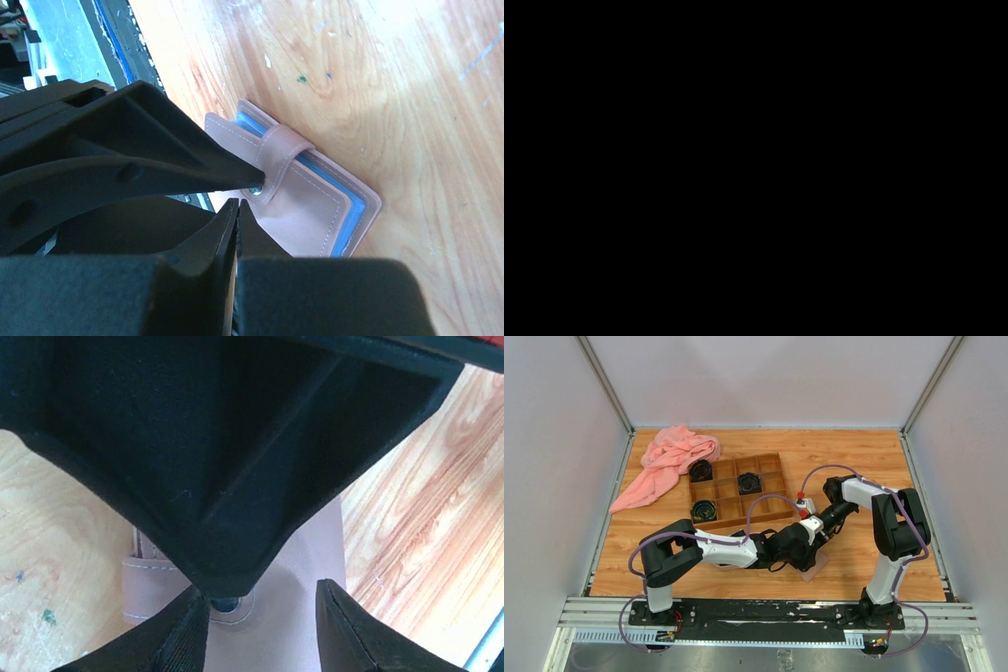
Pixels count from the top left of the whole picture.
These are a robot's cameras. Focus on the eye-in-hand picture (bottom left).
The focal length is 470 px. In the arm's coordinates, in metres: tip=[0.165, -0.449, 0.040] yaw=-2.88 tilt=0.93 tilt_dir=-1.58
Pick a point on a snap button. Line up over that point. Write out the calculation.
Snap button: pixel (229, 610)
Spot straight below the gripper: (238, 576)
Offset right in the picture ≈ -0.005 m
Offset up in the picture ≈ -0.013 m
Picture right, in the arm's axes = (cos(yaw), sin(yaw)) = (cos(-2.88), sin(-2.88)) = (-0.966, -0.259)
Picture up, in the arm's axes = (-sin(yaw), cos(yaw)) = (0.259, -0.966)
Move = offset right × picture right + offset up × picture up = -0.005 × (-0.966, -0.259) + (-0.013) × (0.259, -0.966) = (0.001, 0.014) m
Target = tip + move = (0.165, -0.449) + (0.001, 0.014) = (0.166, -0.435) m
Distance to move = √(0.001² + 0.014²) = 0.014 m
Lined up before moving (within 0.02 m)? 0.014 < 0.02, so yes
